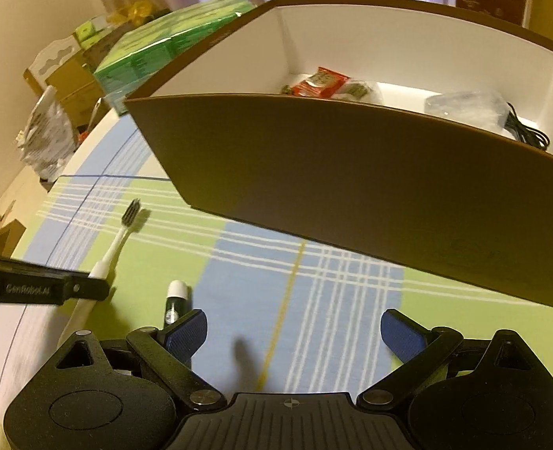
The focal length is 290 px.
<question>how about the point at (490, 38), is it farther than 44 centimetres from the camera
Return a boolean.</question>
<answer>false</answer>
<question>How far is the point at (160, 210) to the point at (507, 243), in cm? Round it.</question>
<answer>about 28 centimetres</answer>
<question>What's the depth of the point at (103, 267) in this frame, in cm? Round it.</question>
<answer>about 23 centimetres</answer>
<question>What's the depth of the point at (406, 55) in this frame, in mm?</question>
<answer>about 273 millimetres</answer>
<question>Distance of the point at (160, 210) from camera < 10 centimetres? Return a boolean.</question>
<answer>false</answer>
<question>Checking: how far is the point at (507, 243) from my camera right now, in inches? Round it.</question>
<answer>about 5 inches</answer>
